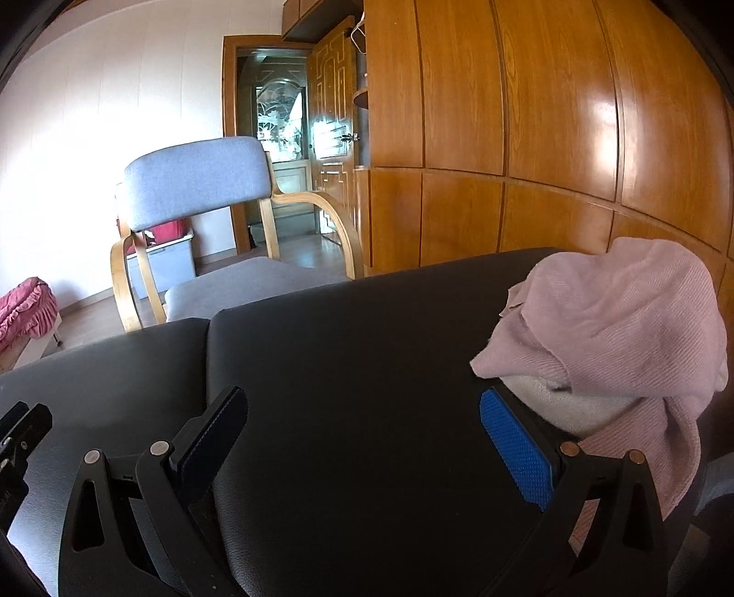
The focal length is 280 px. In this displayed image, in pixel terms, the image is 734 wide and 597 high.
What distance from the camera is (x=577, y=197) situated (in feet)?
1.84

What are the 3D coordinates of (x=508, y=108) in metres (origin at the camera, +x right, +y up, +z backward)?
(0.447, 0.592, -0.616)

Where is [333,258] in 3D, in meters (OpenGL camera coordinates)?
(-0.215, 0.344, -2.158)

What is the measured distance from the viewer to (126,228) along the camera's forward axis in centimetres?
55.0

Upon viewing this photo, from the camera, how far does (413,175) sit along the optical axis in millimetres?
1074

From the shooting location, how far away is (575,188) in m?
0.56

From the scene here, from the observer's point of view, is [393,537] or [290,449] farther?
[290,449]

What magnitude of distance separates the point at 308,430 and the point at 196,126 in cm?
252.8

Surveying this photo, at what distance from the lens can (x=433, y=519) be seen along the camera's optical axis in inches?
5.28

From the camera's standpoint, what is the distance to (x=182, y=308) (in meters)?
0.56

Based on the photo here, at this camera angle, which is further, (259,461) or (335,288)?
(335,288)

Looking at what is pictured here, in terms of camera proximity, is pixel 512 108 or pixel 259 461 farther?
pixel 512 108

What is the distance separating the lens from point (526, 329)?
24.7 centimetres

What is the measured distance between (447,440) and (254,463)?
0.15 meters

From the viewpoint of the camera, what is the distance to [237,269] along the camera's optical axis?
75.1 centimetres

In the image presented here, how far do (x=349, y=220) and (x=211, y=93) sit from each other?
2238 mm

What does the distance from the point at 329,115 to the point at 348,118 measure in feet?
1.10

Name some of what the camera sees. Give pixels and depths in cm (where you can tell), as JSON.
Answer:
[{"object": "black padded table", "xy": [367, 349], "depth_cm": 29.3}, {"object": "pink garment", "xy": [615, 322]}]
